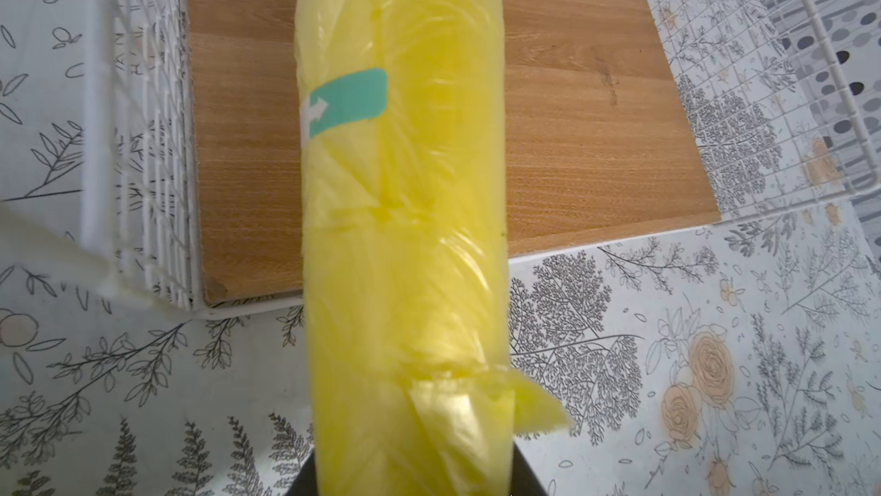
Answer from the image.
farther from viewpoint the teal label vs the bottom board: The bottom board
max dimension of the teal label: 0.021 m
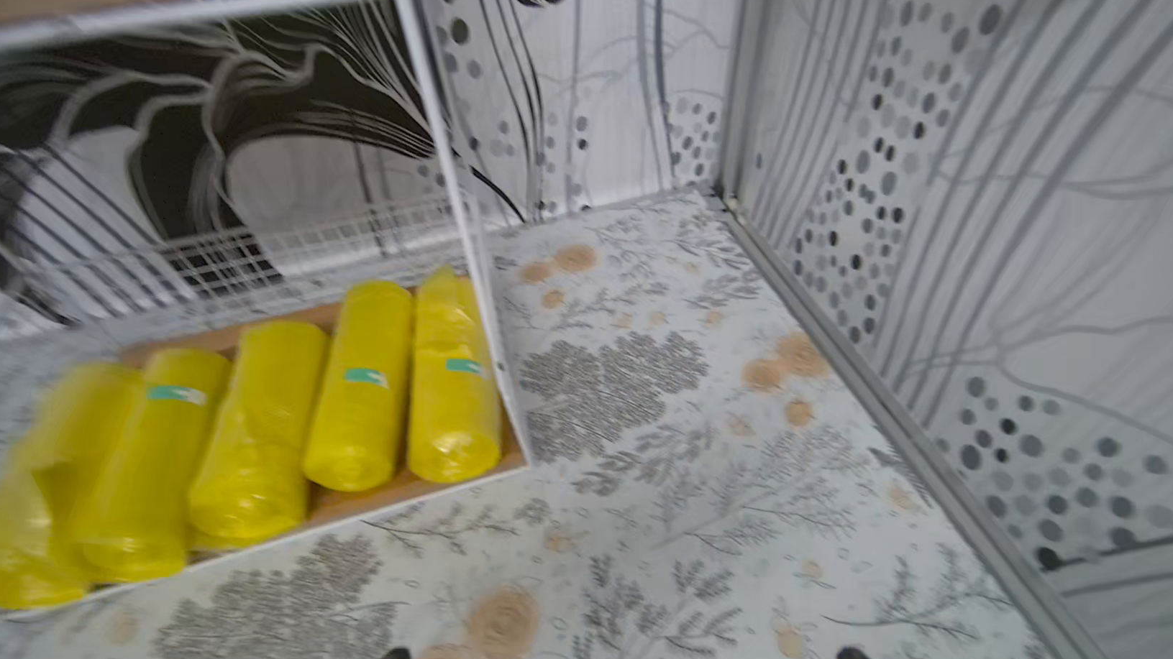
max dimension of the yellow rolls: 0.137 m
